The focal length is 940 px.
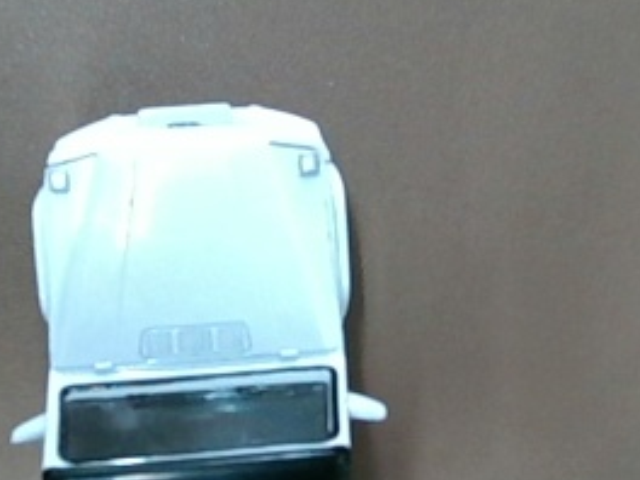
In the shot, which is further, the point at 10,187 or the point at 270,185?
the point at 10,187

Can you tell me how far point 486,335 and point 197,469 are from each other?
0.07m

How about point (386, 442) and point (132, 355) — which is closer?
point (132, 355)

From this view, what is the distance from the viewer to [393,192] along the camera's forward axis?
0.17 meters

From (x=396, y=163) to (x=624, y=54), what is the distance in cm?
4.7

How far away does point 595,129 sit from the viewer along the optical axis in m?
0.18

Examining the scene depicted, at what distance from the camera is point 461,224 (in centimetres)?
17.7

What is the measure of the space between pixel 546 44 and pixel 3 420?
4.82 inches

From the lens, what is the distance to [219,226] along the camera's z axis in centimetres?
14.0

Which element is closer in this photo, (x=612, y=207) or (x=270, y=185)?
(x=270, y=185)

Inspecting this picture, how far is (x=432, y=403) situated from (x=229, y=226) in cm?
6.1

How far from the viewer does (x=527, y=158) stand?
17.7cm

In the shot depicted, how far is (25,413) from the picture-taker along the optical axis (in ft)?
0.57

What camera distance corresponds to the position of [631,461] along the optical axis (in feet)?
0.60

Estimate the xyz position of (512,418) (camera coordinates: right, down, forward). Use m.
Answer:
(0.037, 0.034, 0.180)

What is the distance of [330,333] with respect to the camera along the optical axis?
0.458ft

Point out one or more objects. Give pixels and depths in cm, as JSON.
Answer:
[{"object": "jeep toy", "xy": [195, 277], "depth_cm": 13.8}]

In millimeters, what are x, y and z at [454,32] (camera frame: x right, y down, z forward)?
(24, -38, 174)
